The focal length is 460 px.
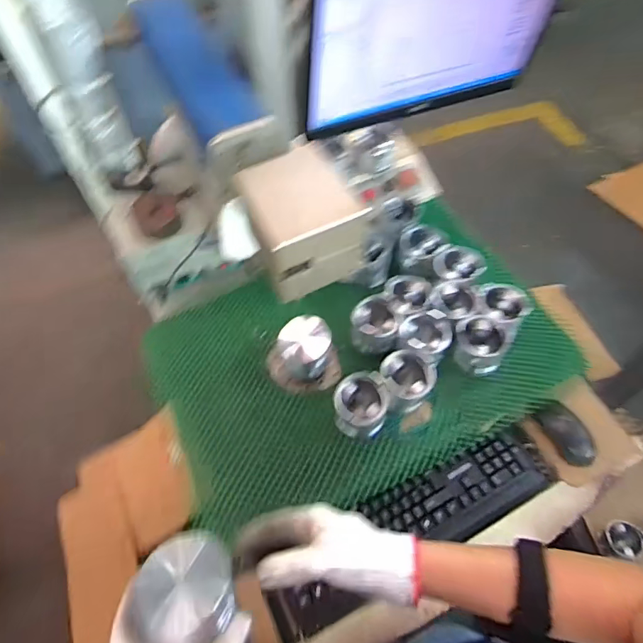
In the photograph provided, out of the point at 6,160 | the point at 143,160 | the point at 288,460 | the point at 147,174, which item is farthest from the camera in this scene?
the point at 6,160

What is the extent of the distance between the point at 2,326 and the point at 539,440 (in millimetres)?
2002

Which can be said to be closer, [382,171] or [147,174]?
[147,174]

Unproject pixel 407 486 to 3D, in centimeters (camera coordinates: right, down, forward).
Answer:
(13.3, 25.9, 80.8)

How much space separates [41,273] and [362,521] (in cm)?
198.9

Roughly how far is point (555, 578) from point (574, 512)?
435 millimetres

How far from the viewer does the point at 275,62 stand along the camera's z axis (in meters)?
0.634

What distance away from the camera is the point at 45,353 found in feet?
6.378

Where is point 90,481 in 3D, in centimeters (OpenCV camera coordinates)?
(-71.9, 48.4, 143.9)

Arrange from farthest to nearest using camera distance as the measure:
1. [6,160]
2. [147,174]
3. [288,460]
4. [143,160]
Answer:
1. [6,160]
2. [143,160]
3. [147,174]
4. [288,460]

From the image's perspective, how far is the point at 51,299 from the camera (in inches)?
77.11

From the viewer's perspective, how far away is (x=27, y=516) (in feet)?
5.959

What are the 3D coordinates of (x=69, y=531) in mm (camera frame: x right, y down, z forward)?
(-753, 610, 1391)

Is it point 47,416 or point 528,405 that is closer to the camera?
point 528,405

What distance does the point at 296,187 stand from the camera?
0.452 m

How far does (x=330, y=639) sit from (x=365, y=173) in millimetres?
831

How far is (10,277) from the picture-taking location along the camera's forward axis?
1.887m

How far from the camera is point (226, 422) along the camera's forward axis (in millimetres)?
773

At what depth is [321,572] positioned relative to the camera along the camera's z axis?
41.5 centimetres

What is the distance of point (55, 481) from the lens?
6.200 feet

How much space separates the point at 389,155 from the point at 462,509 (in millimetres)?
687

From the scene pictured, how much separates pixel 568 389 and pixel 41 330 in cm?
197.4
